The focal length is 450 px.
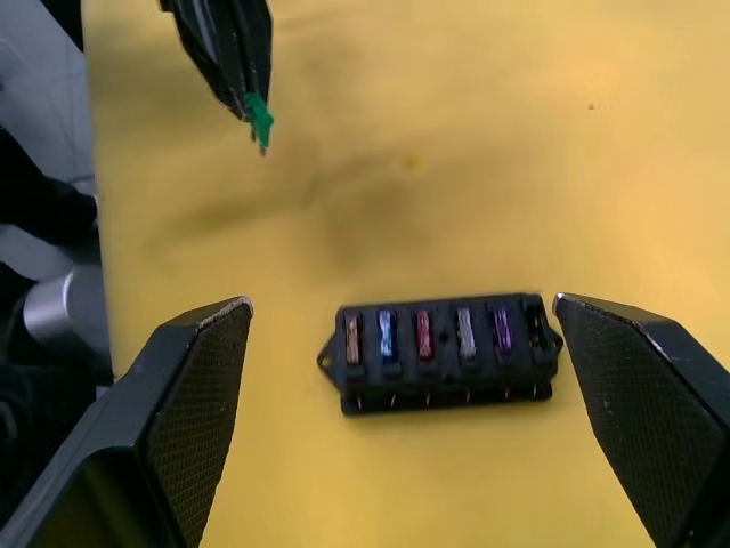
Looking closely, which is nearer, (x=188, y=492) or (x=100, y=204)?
(x=188, y=492)

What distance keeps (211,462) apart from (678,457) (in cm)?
7.4

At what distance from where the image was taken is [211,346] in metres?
0.078

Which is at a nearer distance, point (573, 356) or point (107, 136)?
point (573, 356)

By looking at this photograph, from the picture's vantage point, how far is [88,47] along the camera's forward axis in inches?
12.54

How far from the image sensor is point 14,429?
0.875ft

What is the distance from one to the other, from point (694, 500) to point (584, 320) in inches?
1.44

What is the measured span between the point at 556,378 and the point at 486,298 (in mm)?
51

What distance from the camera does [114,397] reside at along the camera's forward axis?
61 mm

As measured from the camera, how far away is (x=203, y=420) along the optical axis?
7.4cm

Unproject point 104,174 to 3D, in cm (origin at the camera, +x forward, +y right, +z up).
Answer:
(26.6, -15.8, 5.8)

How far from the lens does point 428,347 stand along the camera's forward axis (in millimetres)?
178

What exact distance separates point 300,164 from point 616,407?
0.701 ft

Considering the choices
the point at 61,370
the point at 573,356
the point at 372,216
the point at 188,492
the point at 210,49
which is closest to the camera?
the point at 188,492

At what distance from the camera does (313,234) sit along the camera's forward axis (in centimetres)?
23.7

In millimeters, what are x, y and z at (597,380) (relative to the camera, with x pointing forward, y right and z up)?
(87, 46, -22)

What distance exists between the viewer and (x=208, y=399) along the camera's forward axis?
7.5 centimetres

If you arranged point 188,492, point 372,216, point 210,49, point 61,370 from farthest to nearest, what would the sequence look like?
point 61,370
point 372,216
point 210,49
point 188,492

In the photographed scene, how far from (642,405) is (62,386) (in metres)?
0.372

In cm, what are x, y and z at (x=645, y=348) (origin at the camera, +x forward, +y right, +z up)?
(7.1, 4.5, -1.3)

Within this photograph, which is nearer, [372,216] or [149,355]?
[149,355]

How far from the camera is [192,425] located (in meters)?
0.069

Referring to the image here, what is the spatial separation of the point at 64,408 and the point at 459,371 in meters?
0.290
